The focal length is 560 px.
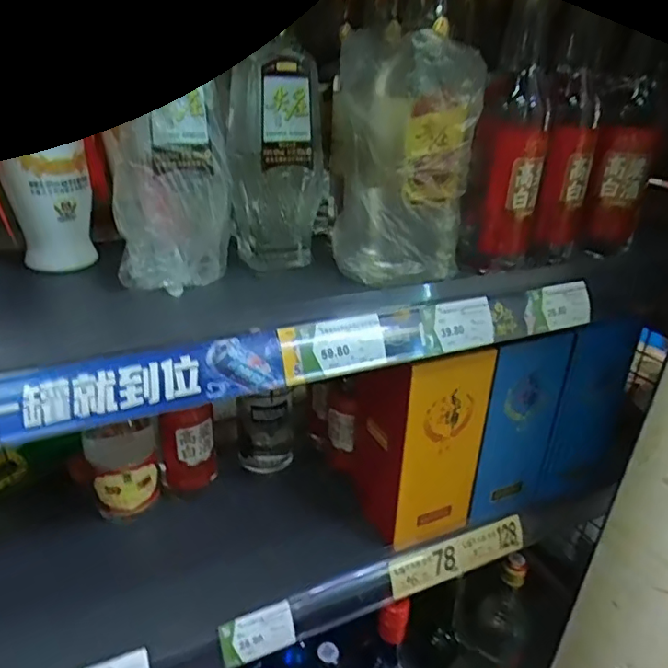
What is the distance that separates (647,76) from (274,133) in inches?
13.27

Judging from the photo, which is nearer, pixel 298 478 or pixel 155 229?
pixel 155 229

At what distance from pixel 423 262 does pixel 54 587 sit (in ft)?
1.748

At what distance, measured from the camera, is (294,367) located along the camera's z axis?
15.98 inches

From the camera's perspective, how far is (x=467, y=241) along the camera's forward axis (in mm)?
512

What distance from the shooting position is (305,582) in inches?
25.24

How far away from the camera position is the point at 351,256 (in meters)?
0.472

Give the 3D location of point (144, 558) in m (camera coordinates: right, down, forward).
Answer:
(-0.220, 0.261, 0.647)

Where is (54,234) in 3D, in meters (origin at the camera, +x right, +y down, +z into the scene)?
(-0.233, -0.083, 0.466)

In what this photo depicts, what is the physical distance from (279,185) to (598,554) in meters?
0.538

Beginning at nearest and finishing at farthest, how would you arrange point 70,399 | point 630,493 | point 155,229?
point 70,399, point 155,229, point 630,493

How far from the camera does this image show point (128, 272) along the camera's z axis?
17.30 inches

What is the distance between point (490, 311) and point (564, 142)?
166mm

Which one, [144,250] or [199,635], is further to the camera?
[199,635]

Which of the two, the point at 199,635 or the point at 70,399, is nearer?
the point at 70,399

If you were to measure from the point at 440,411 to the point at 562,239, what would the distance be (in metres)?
0.206

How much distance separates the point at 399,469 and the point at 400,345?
0.544ft

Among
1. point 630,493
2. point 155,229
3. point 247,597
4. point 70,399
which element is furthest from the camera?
point 247,597

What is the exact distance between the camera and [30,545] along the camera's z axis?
0.626 meters

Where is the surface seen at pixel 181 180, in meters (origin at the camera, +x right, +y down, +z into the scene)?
(-0.115, -0.115, 0.420)

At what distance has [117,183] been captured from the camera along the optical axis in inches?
16.40

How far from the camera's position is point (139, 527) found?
656 mm

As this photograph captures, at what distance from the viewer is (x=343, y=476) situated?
0.675 m
